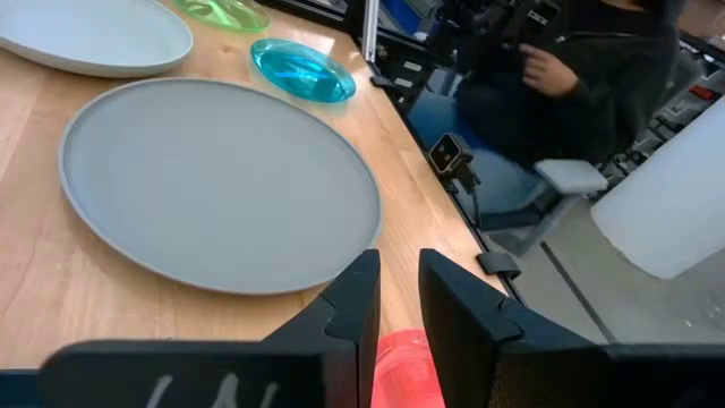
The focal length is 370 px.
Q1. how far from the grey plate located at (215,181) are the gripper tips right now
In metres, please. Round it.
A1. 0.25 meters

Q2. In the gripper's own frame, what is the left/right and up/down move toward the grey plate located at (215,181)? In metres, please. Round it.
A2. left: 0.14 meters and down: 0.03 meters

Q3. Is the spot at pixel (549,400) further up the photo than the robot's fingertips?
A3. no

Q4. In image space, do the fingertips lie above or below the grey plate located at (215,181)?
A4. below

